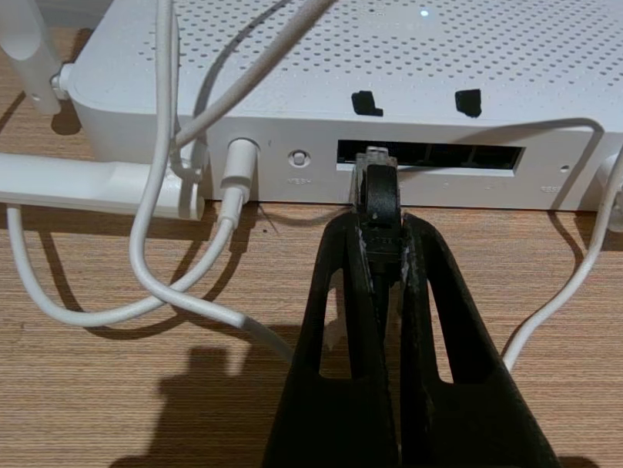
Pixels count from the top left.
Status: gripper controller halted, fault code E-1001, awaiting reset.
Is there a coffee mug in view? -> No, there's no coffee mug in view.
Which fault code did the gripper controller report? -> The gripper controller reported fault code E-1001.
Could you figure out which of the point at (24, 136) and the point at (35, 436) is farther away? Return JSON. -> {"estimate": "point at (24, 136)"}
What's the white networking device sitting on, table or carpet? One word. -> Table
How far away from the viewer does the router seen at (398, 52) sit? (Unit: cm) Roughly is fine. Return JSON. -> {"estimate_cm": 18}
From this vantage point, how far off is the point at (223, 222)? (Unit: cm) Roughly is fine. Return JSON. -> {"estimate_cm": 14}
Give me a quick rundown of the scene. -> A white router with a perforated top sits on a wood-grain surface, with white cables around it. A black gripper reaches in from the bottom toward the row of ports on the router. Two small black marks are on the casing above the ports.
Depth estimate for the point at (376, 141), please. (Unit: cm) Roughly is fine. Return JSON. -> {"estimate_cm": 16}
